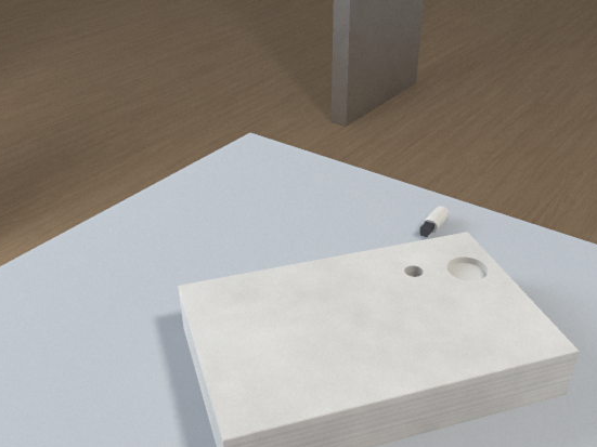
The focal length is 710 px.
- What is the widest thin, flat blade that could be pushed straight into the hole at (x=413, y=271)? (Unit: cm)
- Approx. 1.3 cm
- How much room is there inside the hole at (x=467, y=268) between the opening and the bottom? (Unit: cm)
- Approx. 0.5 cm
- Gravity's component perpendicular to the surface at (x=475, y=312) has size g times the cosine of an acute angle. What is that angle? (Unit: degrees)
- Approx. 0 degrees
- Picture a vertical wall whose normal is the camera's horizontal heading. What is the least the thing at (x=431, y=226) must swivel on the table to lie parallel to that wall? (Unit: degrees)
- Approx. 58 degrees
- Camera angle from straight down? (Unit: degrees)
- Approx. 58 degrees
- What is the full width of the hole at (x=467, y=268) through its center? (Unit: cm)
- Approx. 2.8 cm
